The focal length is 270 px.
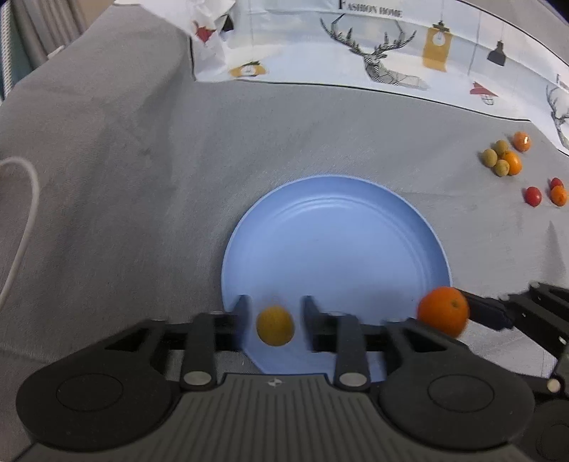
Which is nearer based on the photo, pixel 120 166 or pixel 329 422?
pixel 329 422

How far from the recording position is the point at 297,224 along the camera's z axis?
0.23m

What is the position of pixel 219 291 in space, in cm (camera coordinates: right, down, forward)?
(-4.8, 4.5, 21.3)

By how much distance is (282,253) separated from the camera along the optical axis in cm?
22.4

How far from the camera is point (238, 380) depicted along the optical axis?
60 mm

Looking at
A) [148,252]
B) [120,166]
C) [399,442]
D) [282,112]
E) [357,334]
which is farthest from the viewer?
[282,112]

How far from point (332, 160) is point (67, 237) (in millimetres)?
263

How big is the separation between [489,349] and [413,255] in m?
0.13

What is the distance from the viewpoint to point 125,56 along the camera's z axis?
18.3cm

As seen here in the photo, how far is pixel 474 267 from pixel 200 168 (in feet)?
1.04

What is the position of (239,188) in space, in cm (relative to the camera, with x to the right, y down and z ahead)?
(-3.8, -5.0, 26.3)

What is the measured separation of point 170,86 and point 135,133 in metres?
0.10

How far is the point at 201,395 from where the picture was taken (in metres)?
0.05

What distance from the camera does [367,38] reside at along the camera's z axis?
0.38 meters

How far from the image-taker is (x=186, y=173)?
10.61 inches

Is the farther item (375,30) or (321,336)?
(375,30)

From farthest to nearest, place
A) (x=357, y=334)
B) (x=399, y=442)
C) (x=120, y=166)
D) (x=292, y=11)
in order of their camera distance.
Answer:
1. (x=292, y=11)
2. (x=120, y=166)
3. (x=357, y=334)
4. (x=399, y=442)

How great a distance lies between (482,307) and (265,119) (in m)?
0.30

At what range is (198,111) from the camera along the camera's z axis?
0.31 m

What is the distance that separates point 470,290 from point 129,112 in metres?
0.36

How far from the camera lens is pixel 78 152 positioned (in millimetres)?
139

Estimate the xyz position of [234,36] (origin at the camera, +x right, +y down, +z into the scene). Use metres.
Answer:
(-0.081, -0.380, 0.388)

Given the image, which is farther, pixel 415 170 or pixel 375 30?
pixel 375 30
